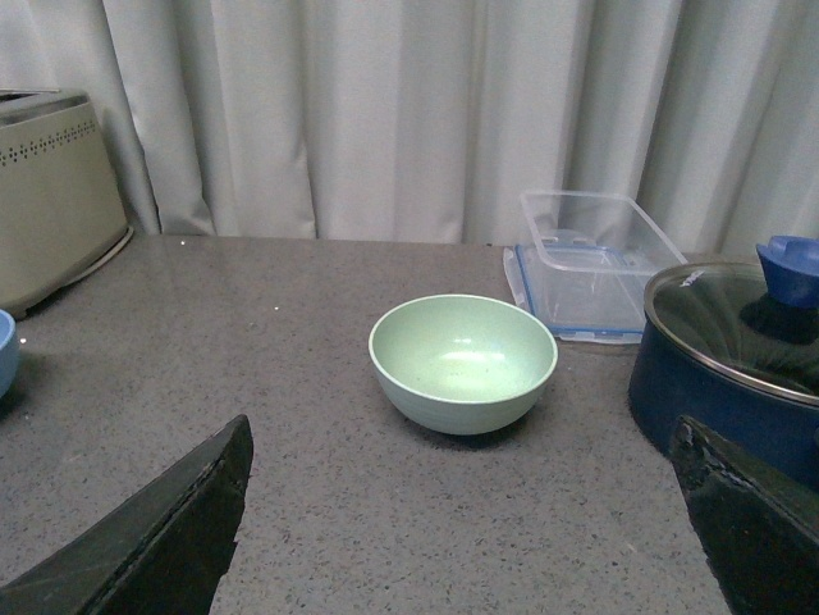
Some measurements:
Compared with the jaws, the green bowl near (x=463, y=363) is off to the right.
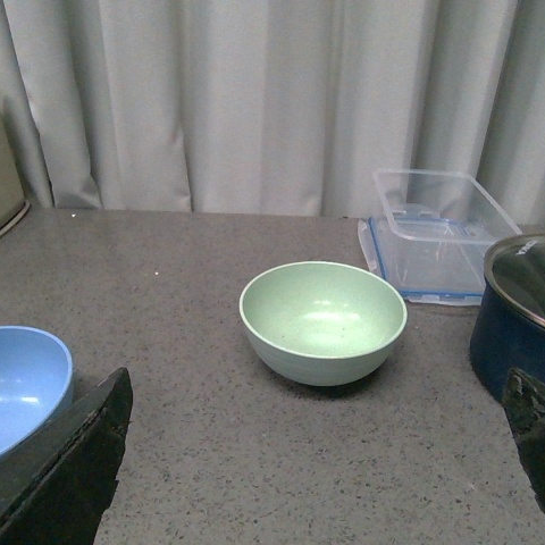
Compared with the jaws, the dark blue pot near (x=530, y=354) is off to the right.
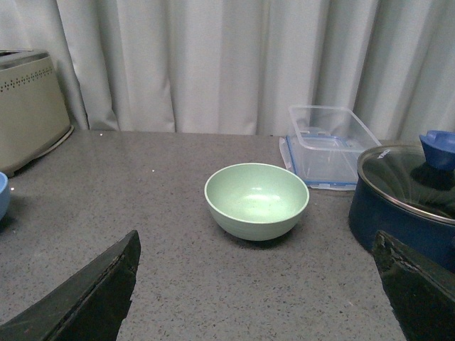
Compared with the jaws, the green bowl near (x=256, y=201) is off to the right.
